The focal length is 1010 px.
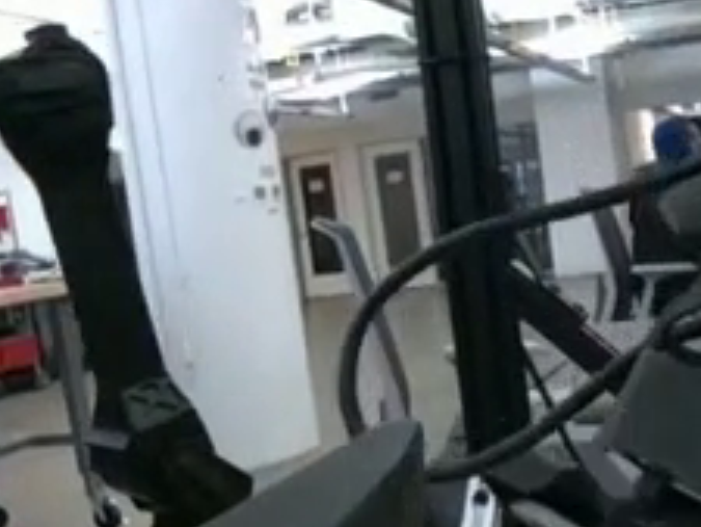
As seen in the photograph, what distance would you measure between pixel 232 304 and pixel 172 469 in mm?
3559

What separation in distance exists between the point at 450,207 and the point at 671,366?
36.0 cm

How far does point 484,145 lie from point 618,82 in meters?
4.636

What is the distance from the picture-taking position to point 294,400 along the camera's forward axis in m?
4.345

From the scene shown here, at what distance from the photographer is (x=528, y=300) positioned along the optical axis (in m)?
0.623

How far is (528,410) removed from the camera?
2.093 ft

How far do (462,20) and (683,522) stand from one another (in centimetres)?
40.4

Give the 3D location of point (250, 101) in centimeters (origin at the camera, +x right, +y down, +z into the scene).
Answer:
(-37.5, -65.5, 430.7)

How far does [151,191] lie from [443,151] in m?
3.658

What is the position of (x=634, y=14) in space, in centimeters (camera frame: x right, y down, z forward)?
(142.8, -126.6, 496.3)

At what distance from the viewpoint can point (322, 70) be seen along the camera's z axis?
5048 mm

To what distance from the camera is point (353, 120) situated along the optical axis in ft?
16.498

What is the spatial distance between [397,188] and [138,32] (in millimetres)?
1413

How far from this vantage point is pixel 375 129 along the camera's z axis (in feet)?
16.423

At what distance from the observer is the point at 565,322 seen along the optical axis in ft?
2.018

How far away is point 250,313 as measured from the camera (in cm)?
430.7

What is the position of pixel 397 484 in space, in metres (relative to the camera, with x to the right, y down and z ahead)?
(0.005, 0.021, 0.095)

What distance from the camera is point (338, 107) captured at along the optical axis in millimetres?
5045
